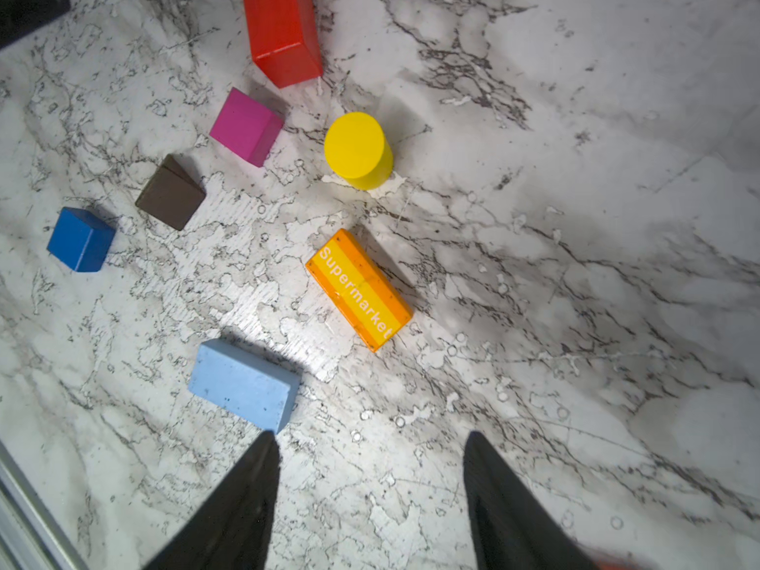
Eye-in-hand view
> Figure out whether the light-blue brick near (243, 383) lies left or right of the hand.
Left.
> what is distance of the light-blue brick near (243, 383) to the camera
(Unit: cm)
18.7 centimeters.
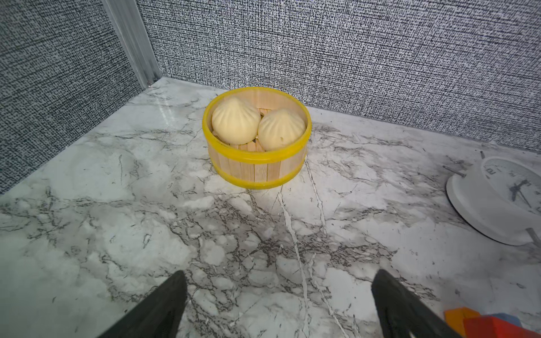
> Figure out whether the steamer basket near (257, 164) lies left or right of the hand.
Left.
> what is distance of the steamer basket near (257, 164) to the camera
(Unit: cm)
24.2 centimeters.
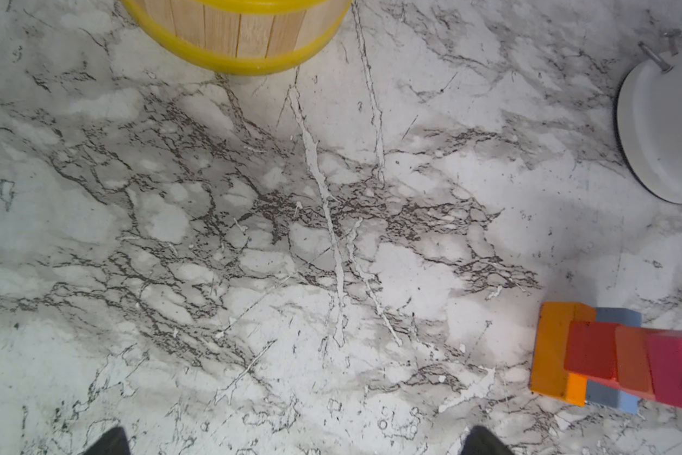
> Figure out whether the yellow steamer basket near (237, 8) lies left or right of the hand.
Left.
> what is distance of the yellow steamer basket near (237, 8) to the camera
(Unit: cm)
17.8 centimeters.
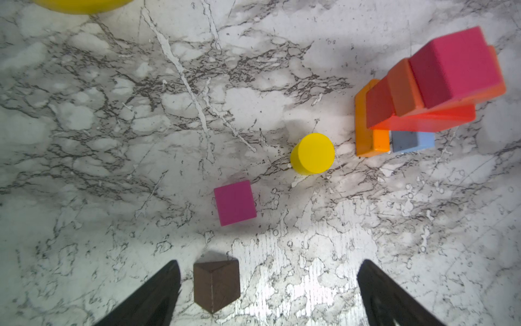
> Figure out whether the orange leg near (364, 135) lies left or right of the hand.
Right.
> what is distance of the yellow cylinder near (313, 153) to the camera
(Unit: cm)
14.2 centimeters.
